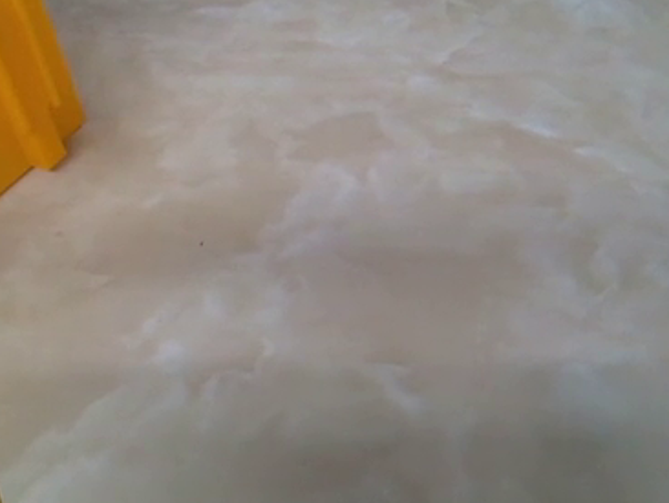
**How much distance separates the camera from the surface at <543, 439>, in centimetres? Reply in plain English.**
Relative to the camera, the surface at <543, 439> sits at a depth of 18.5 centimetres.

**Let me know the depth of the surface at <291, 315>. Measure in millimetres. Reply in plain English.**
The distance from the camera to the surface at <291, 315> is 212 millimetres.

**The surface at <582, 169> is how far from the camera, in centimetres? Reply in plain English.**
The distance from the camera to the surface at <582, 169> is 24.8 centimetres.

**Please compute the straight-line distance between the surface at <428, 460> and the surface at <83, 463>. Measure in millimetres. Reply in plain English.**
The distance from the surface at <428, 460> to the surface at <83, 463> is 88 millimetres.

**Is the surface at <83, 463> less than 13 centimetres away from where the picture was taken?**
Nope

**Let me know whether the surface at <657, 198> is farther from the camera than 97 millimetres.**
Yep

